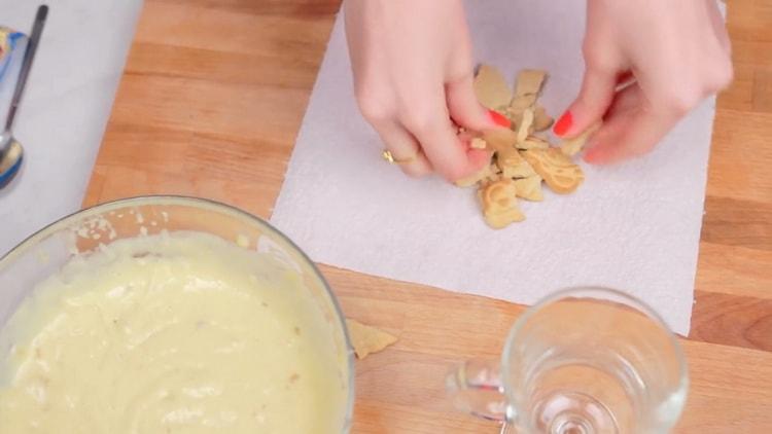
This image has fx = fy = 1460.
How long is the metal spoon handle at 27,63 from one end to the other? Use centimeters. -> Best guess, 9.3 centimeters.
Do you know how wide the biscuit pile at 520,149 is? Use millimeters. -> That'd be about 92 millimeters.
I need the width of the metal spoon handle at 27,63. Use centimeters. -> Close to 0.7 centimeters.
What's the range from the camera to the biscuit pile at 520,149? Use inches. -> It's about 35.7 inches away.
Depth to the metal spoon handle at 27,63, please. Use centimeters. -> It's roughly 103.0 centimeters from the lens.
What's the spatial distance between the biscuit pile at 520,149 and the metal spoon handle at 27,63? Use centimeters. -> About 36.5 centimeters, straight-line.
